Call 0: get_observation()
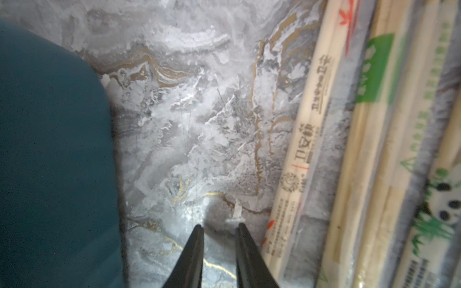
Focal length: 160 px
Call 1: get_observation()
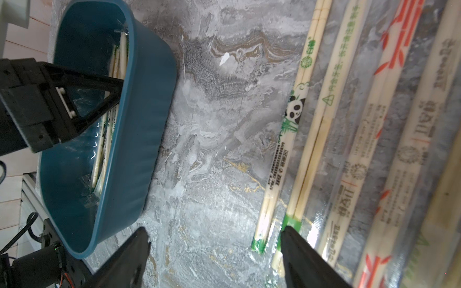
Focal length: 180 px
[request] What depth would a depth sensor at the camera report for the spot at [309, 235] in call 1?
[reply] 137mm
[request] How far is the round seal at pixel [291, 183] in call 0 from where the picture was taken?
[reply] 84mm
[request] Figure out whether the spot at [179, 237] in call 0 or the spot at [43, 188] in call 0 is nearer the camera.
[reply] the spot at [43, 188] in call 0
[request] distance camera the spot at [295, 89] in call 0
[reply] 87mm
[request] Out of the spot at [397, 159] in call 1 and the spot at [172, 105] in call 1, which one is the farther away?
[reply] the spot at [172, 105] in call 1
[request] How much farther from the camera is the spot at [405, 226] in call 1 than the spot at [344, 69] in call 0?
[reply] 32mm
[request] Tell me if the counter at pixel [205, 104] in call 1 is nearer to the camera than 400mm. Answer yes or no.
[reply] yes
